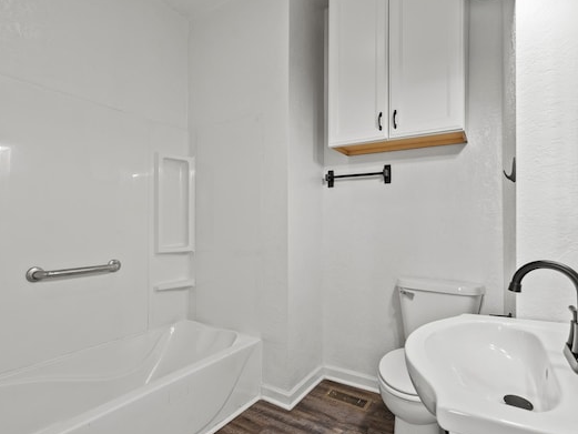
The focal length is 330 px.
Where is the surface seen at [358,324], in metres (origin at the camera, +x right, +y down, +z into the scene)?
(0.47, 0.72, 2.18)

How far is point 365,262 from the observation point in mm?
2159

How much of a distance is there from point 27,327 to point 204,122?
61.9 inches

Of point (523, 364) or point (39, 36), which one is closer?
point (523, 364)

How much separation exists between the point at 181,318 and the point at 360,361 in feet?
4.20

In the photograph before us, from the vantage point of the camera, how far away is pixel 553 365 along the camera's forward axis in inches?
31.1

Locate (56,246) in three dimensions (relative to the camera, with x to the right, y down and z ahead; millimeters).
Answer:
(-1211, 157, 1727)

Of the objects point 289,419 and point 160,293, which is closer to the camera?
point 289,419

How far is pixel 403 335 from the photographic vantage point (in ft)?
6.61

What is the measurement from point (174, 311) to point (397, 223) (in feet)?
5.36

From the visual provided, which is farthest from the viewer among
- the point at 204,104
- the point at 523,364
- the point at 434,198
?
the point at 204,104

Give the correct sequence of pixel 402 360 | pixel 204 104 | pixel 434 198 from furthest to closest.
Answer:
pixel 204 104 > pixel 434 198 > pixel 402 360

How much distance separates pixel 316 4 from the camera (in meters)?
2.29

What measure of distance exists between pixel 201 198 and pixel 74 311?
3.31 ft

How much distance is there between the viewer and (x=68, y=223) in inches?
69.9

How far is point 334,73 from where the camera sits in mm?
1999

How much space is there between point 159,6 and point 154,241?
63.0 inches

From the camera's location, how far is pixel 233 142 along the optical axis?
220 centimetres

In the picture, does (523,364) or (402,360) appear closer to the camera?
(523,364)

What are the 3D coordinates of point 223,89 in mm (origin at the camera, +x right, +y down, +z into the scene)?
(-446, -872, 2271)

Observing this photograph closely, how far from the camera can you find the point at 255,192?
210cm

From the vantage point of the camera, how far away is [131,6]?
6.93ft

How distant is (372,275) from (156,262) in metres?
1.44
